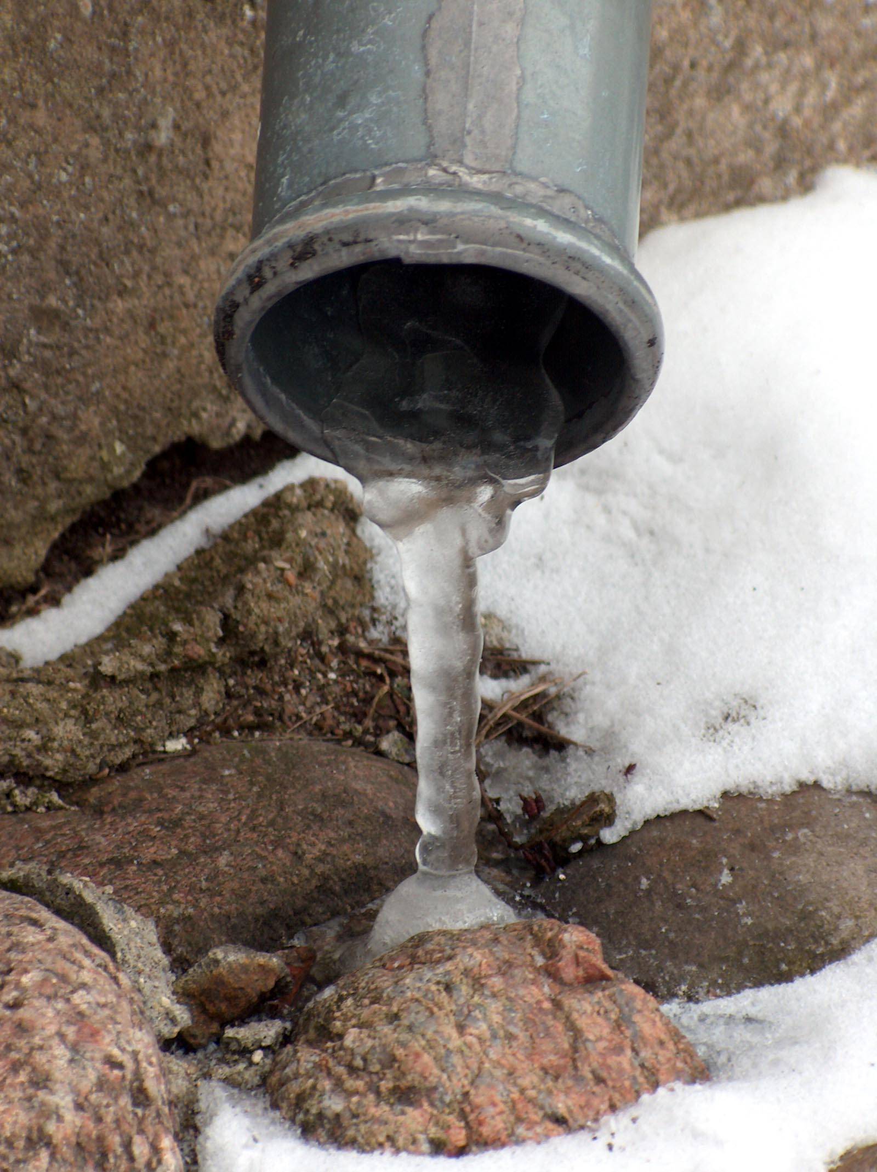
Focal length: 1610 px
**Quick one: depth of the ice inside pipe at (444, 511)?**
46.0 centimetres

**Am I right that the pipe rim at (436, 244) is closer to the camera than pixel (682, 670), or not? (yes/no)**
yes

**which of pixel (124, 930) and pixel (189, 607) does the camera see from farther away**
pixel (189, 607)

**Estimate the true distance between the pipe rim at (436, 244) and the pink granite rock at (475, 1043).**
18.5 centimetres

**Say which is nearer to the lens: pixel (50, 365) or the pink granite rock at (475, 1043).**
the pink granite rock at (475, 1043)

